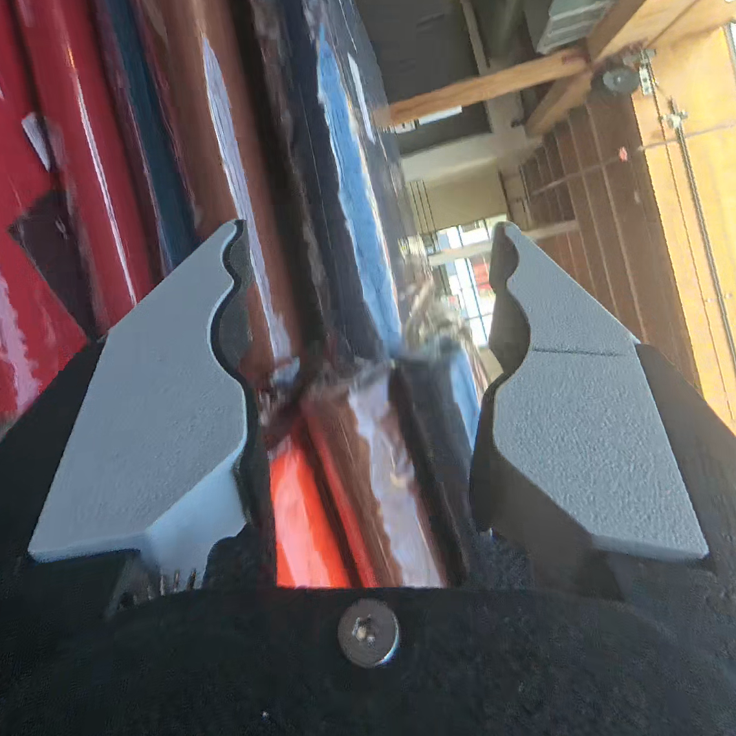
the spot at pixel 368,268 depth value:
10.4 inches
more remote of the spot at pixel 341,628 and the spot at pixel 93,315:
the spot at pixel 93,315
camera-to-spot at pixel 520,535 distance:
3.0 inches
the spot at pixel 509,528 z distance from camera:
3.1 inches
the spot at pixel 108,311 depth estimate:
11.2 inches
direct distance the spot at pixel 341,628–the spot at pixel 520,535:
1.2 inches
